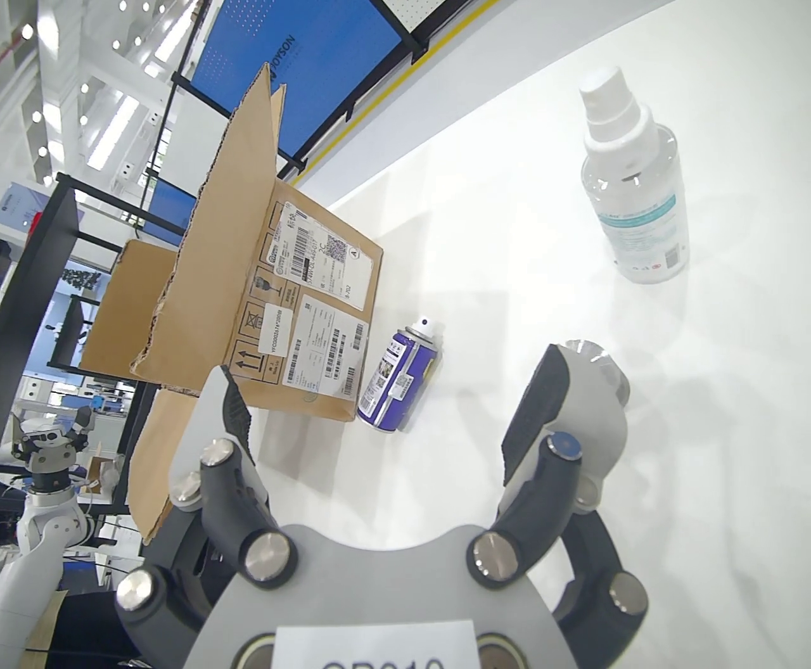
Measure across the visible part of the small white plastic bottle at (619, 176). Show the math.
Actual span ≈ 4.3 cm
Opposite edges: (583, 182), (680, 167)
Span in the image = sqrt((680 - 583)^2 + (182 - 167)^2) = 98 px
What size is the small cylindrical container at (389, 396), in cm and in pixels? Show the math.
Actual span ≈ 11.1 cm
Opposite edges: (375, 426), (429, 319)
Span in the image = sqrt((429 - 375)^2 + (426 - 319)^2) = 120 px
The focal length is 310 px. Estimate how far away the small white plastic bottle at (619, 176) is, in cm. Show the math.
Distance = focal length * actual span / span in the image = 310 * 4.3 / 98 = 13.6 cm
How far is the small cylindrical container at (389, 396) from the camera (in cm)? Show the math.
Distance = focal length * actual span / span in the image = 310 * 11.1 / 120 = 28.7 cm
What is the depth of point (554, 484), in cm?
6.7
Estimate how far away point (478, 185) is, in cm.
33.4
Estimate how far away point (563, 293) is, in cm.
23.5
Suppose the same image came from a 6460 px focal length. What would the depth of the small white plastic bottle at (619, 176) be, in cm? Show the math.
Distance = focal length * actual span / span in the image = 6460 * 4.3 / 98 = 283.4 cm
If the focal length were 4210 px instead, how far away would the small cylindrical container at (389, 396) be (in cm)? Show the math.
Distance = focal length * actual span / span in the image = 4210 * 11.1 / 120 = 389.4 cm
